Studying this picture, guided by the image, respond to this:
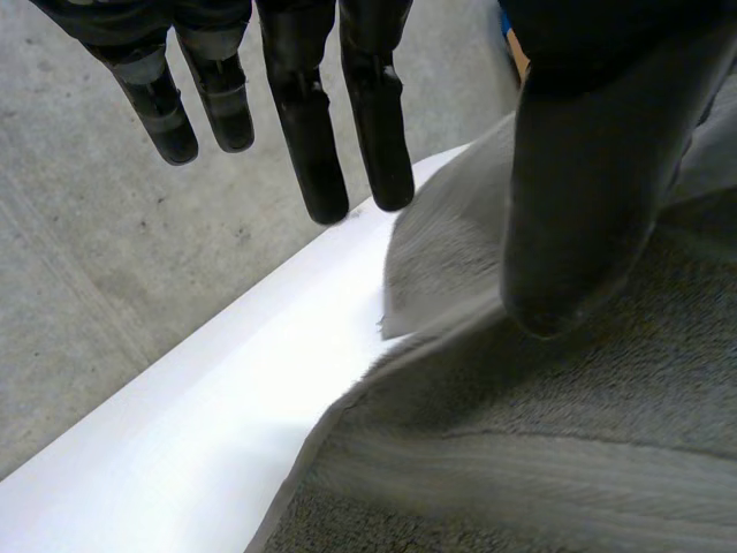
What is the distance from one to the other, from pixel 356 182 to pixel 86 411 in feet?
1.814

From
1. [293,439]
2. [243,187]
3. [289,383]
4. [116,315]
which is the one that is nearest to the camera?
[293,439]

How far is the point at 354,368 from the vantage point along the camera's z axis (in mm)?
310

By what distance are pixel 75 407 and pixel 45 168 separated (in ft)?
0.895

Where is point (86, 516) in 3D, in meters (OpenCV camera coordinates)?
(-0.193, 0.162, 0.306)

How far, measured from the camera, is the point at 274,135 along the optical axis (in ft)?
2.367

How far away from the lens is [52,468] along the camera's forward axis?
42.1 cm

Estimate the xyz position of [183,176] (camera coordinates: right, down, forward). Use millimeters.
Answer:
(-254, -142, 616)

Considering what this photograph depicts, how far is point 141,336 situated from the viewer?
0.564 m

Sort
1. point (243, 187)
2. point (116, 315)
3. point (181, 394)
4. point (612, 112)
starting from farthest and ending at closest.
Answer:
point (243, 187) → point (116, 315) → point (181, 394) → point (612, 112)

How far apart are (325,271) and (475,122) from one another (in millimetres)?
760

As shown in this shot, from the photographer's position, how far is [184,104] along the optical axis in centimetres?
62.4

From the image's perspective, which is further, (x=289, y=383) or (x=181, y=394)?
(x=181, y=394)

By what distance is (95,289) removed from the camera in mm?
532

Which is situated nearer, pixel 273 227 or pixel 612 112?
pixel 612 112

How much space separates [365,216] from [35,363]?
0.478m

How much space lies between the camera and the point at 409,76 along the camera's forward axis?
3.163 feet

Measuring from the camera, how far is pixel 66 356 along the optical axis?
50.7 centimetres

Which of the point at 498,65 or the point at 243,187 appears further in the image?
the point at 498,65

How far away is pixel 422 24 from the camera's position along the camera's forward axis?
39.61 inches

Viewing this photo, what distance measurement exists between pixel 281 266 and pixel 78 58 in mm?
364

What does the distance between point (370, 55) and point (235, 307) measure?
1.699ft

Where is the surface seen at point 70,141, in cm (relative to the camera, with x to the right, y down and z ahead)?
(-35.1, -16.4, 52.6)
